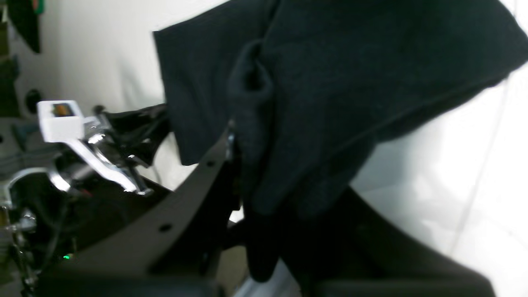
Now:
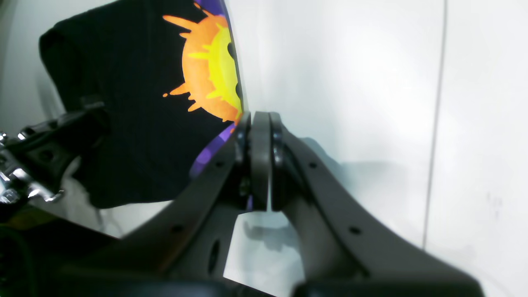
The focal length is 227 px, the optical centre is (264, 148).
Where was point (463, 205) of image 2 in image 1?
[486, 223]
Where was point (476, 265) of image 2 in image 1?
[485, 269]
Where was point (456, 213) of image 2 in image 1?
[478, 228]
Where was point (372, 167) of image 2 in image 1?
[410, 180]
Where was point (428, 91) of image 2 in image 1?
[477, 126]
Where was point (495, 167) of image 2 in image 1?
[522, 199]
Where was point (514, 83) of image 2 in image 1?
out of view
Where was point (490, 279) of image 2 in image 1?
[494, 281]
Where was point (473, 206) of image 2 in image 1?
[494, 226]
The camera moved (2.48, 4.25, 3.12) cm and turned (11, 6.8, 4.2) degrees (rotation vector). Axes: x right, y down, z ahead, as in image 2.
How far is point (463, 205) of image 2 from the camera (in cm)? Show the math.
In image 1: (486, 223)
Lens distortion: small
With the camera's turn undone = (486, 223) rotated by (-11, -6.8, -4.2) degrees = (458, 248)
Shift in y = 248 - 205 = 43 px
Pixels from centre = 248 - 148 = 100 px
Depth = (focal length * move down - pixels from centre * move ahead) / shift = (227 * 4.25 - 100 * 3.12) / 43 = (964.75 - 312) / 43 = 652.75 / 43 = 15.2 cm
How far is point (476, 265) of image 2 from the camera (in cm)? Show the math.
In image 1: (485, 269)
Lens distortion: small
With the camera's turn undone = (485, 269) rotated by (-11, -6.8, -4.2) degrees = (469, 298)
Shift in y = 298 - 265 = 33 px
Pixels from centre = 298 - 148 = 150 px
Depth = (focal length * move down - pixels from centre * move ahead) / shift = (227 * 4.25 - 150 * 3.12) / 33 = (964.75 - 468) / 33 = 496.75 / 33 = 15.1 cm
